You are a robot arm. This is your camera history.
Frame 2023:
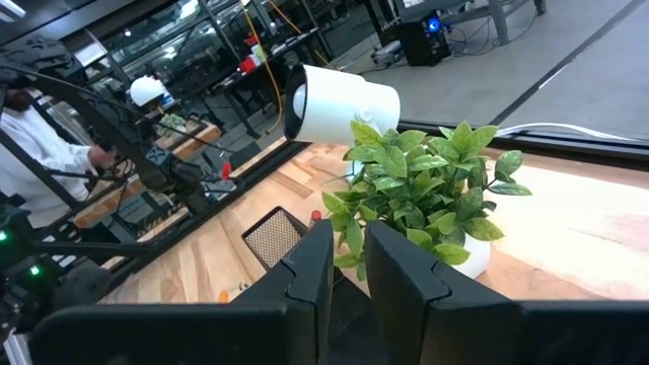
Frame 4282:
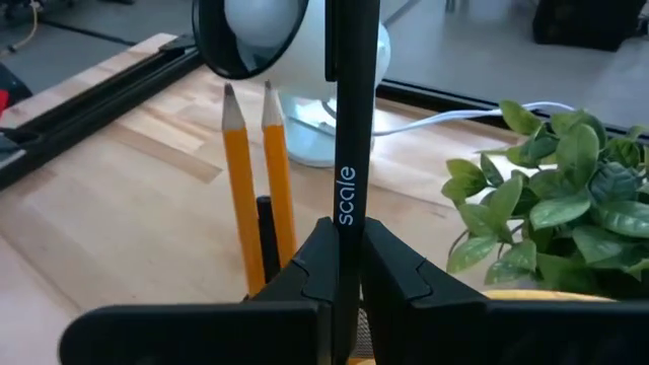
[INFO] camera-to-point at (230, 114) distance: 10 centimetres
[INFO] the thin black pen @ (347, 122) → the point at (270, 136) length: 3 centimetres
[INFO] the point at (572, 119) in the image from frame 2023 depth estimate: 177 centimetres
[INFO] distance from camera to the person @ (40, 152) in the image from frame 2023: 157 centimetres
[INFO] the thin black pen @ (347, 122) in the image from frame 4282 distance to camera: 9 centimetres
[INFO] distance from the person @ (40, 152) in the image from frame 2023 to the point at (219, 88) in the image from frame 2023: 282 centimetres
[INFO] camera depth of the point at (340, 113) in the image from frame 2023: 44 centimetres
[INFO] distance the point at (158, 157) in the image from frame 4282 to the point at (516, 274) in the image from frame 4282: 36 centimetres
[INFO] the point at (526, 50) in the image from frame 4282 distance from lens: 215 centimetres
